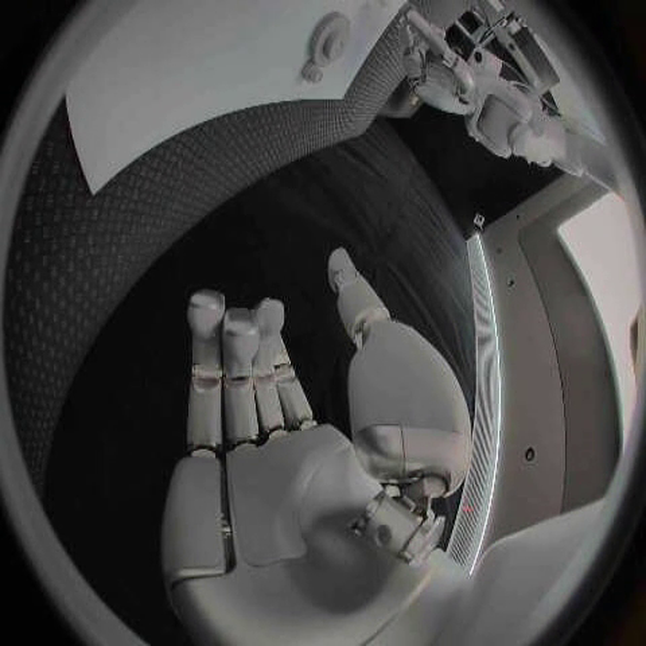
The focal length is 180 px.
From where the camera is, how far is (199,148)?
12.6 cm

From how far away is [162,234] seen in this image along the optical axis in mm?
153

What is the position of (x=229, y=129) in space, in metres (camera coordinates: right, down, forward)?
(-0.096, -0.166, 0.141)

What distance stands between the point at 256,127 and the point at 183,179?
10.7cm

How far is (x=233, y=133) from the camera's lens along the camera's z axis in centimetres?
15.0

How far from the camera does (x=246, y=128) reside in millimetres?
161

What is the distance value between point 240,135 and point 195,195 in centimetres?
7.9

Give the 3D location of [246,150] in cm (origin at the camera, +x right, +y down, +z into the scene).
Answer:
(-9.5, -18.4, 19.2)

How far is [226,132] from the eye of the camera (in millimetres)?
141

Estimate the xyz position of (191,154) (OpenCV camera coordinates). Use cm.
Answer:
(-12.2, -13.0, 12.2)

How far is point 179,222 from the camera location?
17.2cm

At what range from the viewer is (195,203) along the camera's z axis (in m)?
0.177

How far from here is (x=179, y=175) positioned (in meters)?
0.126

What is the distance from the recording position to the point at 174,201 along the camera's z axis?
0.465 ft
